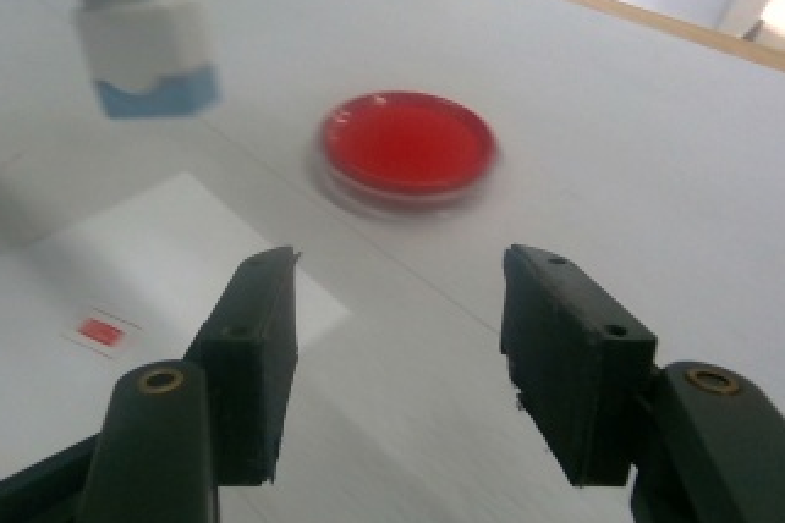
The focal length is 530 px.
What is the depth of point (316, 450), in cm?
14.4
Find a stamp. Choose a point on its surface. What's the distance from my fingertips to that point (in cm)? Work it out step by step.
Where the fingertips would meet: pixel (395, 289), depth ≈ 11.2 cm
Stamp: pixel (140, 45), depth ≈ 11.4 cm
Forward = object depth - fingertip depth = 11.4 - 11.2 = 0.2 cm
Right of the fingertips ≈ -5.5 cm
Down from the fingertips ≈ -5.2 cm
Distance = sqrt(forward^2 + right^2 + down^2) = sqrt(0.2^2 + (-5.5)^2 + (-5.2)^2) = 7.6 cm
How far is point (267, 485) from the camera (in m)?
0.14
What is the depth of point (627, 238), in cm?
21.0
